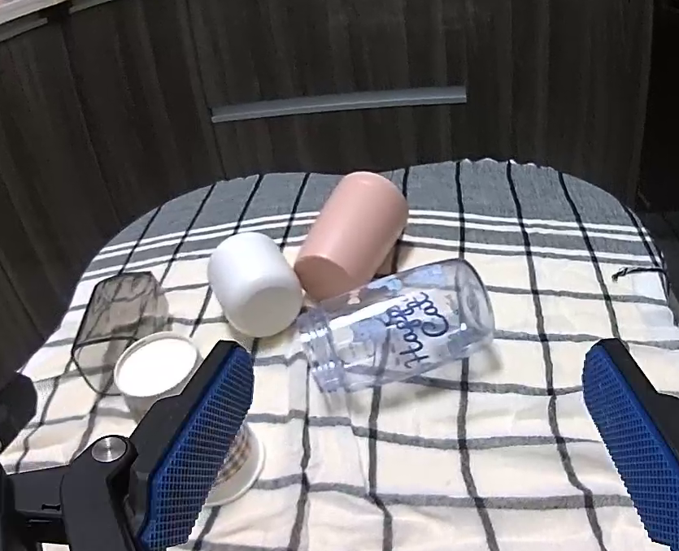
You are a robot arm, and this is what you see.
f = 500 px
Prompt: distance from camera to pixel (306, 514)?
Response: 27.0 cm.

Prompt: Tell me the distance from the camera to pixel (616, 228).
Response: 43.6 cm.

Prompt: What's the distance to pixel (219, 402) from the camera position?
Response: 10.4 cm.

Prompt: Taking 170 cm as the threshold, is pixel (454, 55) beyond it from the camera?
Response: No.

Prompt: How far into the scene is pixel (479, 223), counting from the camera?
Response: 48.3 cm.

Prompt: What's the z-distance of pixel (133, 393) from the camera?
Response: 24.4 cm.

Prompt: Along the viewing direction, how far away is pixel (224, 393)?
Response: 10.7 cm.

Prompt: What's the distance between pixel (219, 402) and pixel (306, 514)?
Response: 20.1 cm.

